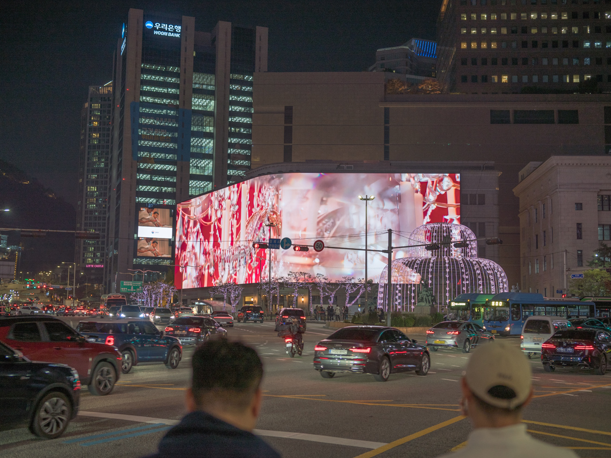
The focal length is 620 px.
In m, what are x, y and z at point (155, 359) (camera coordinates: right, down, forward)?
(-4.91, 4.27, 20.24)

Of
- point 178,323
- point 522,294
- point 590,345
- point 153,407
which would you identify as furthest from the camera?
point 522,294

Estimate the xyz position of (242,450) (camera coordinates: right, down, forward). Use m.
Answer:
(-0.25, 0.87, 2.43)

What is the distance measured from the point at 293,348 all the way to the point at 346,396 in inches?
435

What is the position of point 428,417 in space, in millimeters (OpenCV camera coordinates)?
(2233, 3434, 11334)

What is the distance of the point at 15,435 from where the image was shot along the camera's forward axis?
9428 millimetres

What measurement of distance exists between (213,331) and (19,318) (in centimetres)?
1742

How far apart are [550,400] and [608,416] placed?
2.21 meters

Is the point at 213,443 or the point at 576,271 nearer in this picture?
the point at 213,443

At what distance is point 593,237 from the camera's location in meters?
75.2

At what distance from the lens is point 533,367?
23.8 metres

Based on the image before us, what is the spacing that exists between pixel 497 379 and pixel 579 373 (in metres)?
21.3

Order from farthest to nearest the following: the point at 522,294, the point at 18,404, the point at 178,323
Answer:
the point at 522,294 > the point at 178,323 > the point at 18,404

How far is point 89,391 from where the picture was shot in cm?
1413

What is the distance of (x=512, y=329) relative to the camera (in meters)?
47.3

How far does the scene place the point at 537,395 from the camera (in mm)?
14811

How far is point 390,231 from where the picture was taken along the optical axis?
42476mm

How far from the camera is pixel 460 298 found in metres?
52.0

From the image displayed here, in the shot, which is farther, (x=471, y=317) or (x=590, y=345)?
(x=471, y=317)

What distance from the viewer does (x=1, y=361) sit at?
345 inches

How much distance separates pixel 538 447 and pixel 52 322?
12297mm

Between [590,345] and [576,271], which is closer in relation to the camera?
[590,345]

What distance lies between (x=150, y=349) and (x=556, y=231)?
67.8 meters
